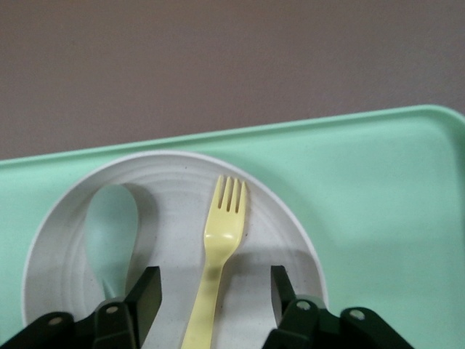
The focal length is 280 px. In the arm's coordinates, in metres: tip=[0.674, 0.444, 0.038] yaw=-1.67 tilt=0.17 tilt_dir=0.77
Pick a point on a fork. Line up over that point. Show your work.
Fork: at (224, 225)
Where the gripper would land: (221, 266)
Error right in the picture ~ 0.002 m
Error up in the picture ~ 0.027 m
Picture right, in the arm's axes = (cos(yaw), sin(yaw)) = (cos(-1.67), sin(-1.67)) = (-0.099, -0.995)
Picture up, in the arm's axes = (-sin(yaw), cos(yaw)) = (0.995, -0.099)
Move = error right * picture right + error up * picture up = 0.002 * (-0.099, -0.995) + 0.027 * (0.995, -0.099) = (0.027, -0.005) m
New position = tip + move = (0.674, 0.444) + (0.027, -0.005) = (0.701, 0.439) m
Length of the move = sqrt(0.027**2 + (-0.005)**2) = 0.027 m
Lined up before the move (within 0.02 m)? 0.027 >= 0.02, so no
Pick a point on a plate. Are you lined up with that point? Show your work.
Plate: at (174, 196)
Where the gripper would land: (221, 266)
Error right in the picture ~ -0.035 m
Error up in the picture ~ 0.046 m
Picture right, in the arm's axes = (cos(yaw), sin(yaw)) = (cos(-1.67), sin(-1.67)) = (-0.099, -0.995)
Picture up, in the arm's axes = (-sin(yaw), cos(yaw)) = (0.995, -0.099)
Move = error right * picture right + error up * picture up = -0.035 * (-0.099, -0.995) + 0.046 * (0.995, -0.099) = (0.049, 0.030) m
New position = tip + move = (0.674, 0.444) + (0.049, 0.030) = (0.723, 0.474) m
Length of the move = sqrt(0.049**2 + 0.030**2) = 0.057 m
Lined up (within 0.02 m)? 0.057 >= 0.02, so no
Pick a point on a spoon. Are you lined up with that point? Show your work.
Spoon: at (110, 225)
Where the gripper would land: (221, 266)
Error right in the picture ~ -0.071 m
Error up in the picture ~ 0.028 m
Picture right, in the arm's axes = (cos(yaw), sin(yaw)) = (cos(-1.67), sin(-1.67)) = (-0.099, -0.995)
Picture up, in the arm's axes = (-sin(yaw), cos(yaw)) = (0.995, -0.099)
Move = error right * picture right + error up * picture up = -0.071 * (-0.099, -0.995) + 0.028 * (0.995, -0.099) = (0.035, 0.068) m
New position = tip + move = (0.674, 0.444) + (0.035, 0.068) = (0.709, 0.512) m
Length of the move = sqrt(0.035**2 + 0.068**2) = 0.076 m
Lined up (within 0.02 m)? 0.076 >= 0.02, so no
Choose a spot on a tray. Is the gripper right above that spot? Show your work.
Tray: at (378, 189)
Where the gripper would land: (221, 266)
Error right in the picture ~ 0.104 m
Error up in the picture ~ 0.050 m
Picture right, in the arm's axes = (cos(yaw), sin(yaw)) = (cos(-1.67), sin(-1.67)) = (-0.099, -0.995)
Picture up, in the arm's axes = (-sin(yaw), cos(yaw)) = (0.995, -0.099)
Move = error right * picture right + error up * picture up = 0.104 * (-0.099, -0.995) + 0.050 * (0.995, -0.099) = (0.039, -0.108) m
New position = tip + move = (0.674, 0.444) + (0.039, -0.108) = (0.713, 0.336) m
Length of the move = sqrt(0.039**2 + (-0.108)**2) = 0.115 m
Lined up (within 0.02 m)? 0.115 >= 0.02, so no
